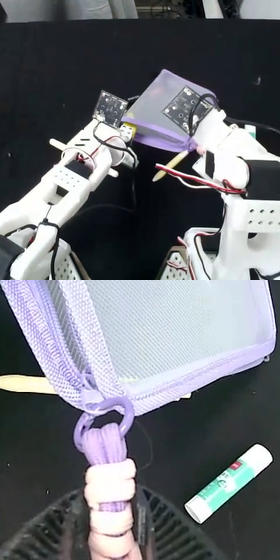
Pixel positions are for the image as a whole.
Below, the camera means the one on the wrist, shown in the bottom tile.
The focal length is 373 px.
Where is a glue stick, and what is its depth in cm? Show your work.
Location: (228, 482)
Endpoints: (221, 473), (237, 491)
Span in pixels = √((237 − 221)² + (491 − 473)²) = 24 px
Actual span ≈ 1.9 cm
Depth = focal length × actual span ÷ span in pixels = 373 × 1.9 ÷ 24 = 29.5 cm
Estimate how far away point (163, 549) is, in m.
0.103
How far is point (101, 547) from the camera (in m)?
0.120
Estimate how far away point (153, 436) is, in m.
0.288
